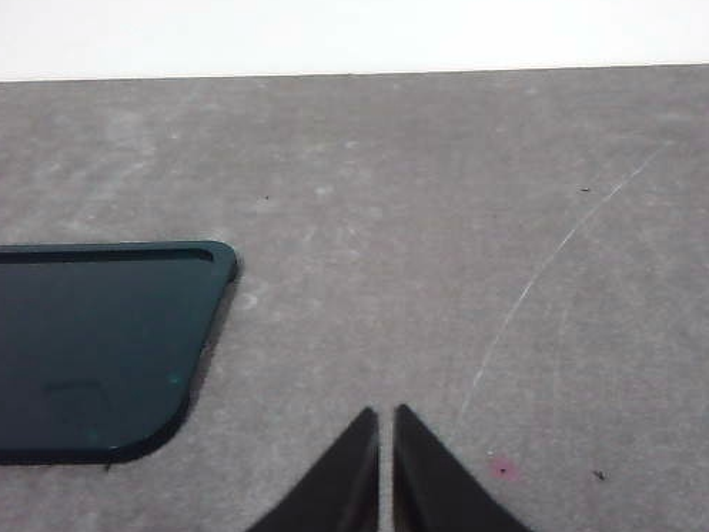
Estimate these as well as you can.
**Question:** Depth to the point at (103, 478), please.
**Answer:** About 25.9 cm

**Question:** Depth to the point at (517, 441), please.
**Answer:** About 26.2 cm

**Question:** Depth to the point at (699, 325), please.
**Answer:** About 31.8 cm

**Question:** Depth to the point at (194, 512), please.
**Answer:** About 24.3 cm

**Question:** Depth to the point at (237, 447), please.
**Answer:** About 26.9 cm

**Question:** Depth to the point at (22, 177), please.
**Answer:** About 50.7 cm

